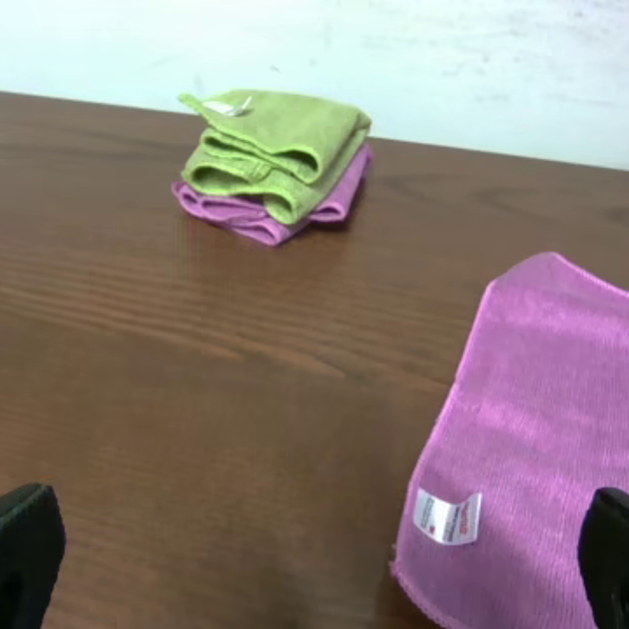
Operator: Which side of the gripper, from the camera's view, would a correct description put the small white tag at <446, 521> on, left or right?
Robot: Right.
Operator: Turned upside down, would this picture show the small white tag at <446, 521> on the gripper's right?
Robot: No.
